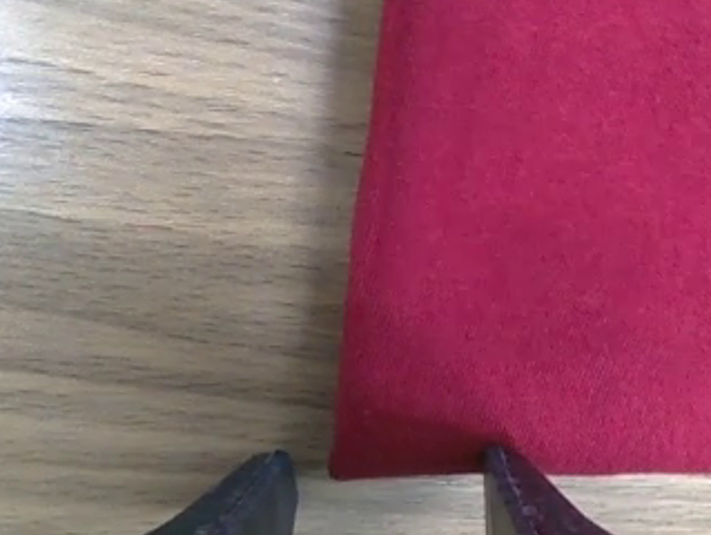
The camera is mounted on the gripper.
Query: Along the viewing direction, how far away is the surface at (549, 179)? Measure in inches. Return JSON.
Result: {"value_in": 5.2}
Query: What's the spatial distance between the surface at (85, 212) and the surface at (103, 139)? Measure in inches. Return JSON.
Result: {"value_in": 0.4}
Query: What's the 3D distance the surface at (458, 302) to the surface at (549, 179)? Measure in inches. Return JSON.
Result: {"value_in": 0.9}
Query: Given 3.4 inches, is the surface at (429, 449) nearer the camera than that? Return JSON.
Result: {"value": false}
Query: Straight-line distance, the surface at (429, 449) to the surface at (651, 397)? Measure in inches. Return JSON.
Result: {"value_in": 1.6}
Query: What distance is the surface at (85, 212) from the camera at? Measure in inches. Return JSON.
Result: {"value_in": 5.0}
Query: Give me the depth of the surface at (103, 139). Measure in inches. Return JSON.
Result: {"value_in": 4.9}
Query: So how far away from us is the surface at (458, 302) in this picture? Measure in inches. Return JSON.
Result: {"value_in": 5.4}
